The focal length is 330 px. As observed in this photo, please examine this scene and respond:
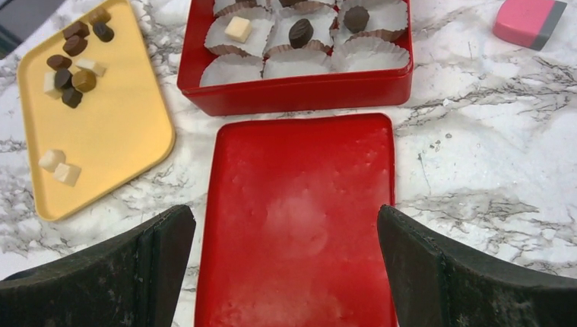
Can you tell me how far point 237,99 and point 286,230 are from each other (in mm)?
152

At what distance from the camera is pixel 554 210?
0.281 meters

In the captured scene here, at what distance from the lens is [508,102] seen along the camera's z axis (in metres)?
0.318

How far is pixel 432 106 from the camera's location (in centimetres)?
33.9

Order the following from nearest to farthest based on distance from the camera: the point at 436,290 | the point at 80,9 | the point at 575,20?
1. the point at 436,290
2. the point at 575,20
3. the point at 80,9

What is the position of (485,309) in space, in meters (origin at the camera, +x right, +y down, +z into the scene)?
(0.038, 0.028, 0.062)

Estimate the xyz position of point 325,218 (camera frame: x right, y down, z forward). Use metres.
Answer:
(0.038, 0.056, 0.336)

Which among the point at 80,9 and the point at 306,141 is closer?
the point at 306,141

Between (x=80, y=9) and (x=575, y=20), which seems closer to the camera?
(x=575, y=20)

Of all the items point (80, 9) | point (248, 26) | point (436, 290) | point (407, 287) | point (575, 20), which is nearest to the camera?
point (436, 290)

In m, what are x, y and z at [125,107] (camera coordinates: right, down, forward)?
(-0.227, -0.078, 0.464)

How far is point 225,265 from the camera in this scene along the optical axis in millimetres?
353

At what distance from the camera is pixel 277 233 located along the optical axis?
0.347 meters

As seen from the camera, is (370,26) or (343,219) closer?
(343,219)

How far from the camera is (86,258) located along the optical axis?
8.6 cm

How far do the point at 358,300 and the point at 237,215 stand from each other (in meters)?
0.154

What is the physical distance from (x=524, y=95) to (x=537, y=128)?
0.119 feet

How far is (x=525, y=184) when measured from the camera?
0.962 feet

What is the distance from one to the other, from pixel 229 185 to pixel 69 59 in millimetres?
361

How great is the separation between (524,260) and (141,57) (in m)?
0.522

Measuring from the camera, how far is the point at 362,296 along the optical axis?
0.305 meters

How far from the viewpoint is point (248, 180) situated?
0.374 m

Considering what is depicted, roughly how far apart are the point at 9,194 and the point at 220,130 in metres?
0.349
